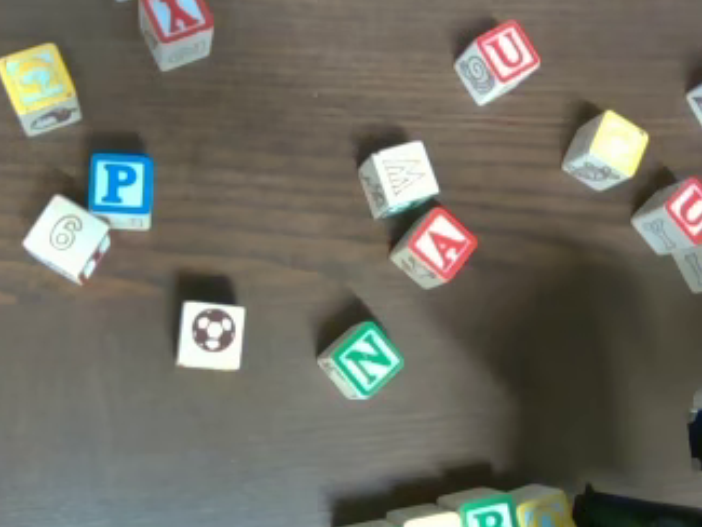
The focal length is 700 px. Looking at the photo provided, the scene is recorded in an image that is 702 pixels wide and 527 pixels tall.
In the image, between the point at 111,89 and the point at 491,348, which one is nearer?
the point at 111,89

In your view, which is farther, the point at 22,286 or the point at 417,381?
the point at 417,381

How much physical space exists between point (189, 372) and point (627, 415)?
0.839ft

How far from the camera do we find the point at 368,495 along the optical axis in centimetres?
37.0

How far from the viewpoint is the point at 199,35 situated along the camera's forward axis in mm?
366

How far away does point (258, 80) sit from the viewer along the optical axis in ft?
1.31

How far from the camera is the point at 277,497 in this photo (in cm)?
35.6

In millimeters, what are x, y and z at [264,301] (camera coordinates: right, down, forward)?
(-47, 21, 374)

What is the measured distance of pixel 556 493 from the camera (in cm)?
36.9

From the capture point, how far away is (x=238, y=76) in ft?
1.30

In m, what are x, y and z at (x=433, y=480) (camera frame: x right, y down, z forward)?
(0.044, 0.119, 0.381)

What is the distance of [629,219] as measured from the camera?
446 millimetres

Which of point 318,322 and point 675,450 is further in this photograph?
point 675,450

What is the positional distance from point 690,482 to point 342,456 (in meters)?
0.21

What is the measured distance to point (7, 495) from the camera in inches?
12.63

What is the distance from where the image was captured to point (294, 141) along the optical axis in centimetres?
39.7

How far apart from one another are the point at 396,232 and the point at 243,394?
12.5cm

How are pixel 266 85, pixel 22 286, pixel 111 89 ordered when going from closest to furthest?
pixel 22 286
pixel 111 89
pixel 266 85

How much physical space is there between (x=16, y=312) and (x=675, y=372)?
0.38m

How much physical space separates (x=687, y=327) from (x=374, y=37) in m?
0.26

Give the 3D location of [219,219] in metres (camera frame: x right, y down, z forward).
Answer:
(-0.072, -0.024, 0.377)

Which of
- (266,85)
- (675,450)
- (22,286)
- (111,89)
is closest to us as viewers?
(22,286)

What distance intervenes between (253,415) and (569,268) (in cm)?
20.6
